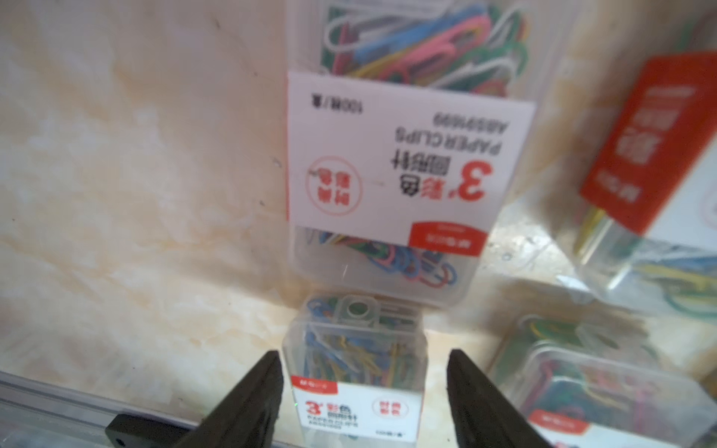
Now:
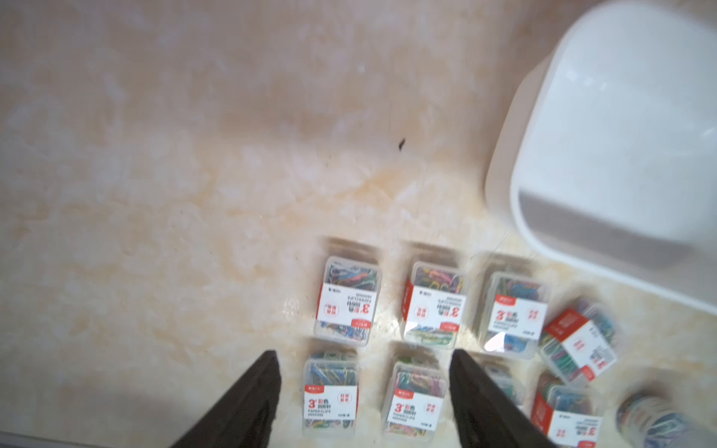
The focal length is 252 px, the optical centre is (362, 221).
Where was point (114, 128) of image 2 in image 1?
out of view
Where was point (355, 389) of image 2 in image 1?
[416, 396]
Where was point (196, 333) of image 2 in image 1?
[76, 247]
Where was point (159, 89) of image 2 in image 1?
out of view
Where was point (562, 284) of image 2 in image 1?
out of view
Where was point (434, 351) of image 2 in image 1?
[643, 311]
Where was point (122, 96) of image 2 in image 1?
out of view
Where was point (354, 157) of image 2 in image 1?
out of view
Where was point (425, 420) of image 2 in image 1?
out of view
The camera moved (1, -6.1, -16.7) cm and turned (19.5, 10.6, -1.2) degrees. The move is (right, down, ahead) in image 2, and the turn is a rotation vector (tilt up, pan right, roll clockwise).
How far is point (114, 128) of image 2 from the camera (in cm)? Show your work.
Same point in image 1: out of view, so can't triangulate
Depth ≈ 22.4 cm
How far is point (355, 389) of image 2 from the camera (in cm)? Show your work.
Same point in image 1: (416, 396)
Lens distortion: small, but non-square pixels can throw off triangulation
Depth ≈ 23.3 cm
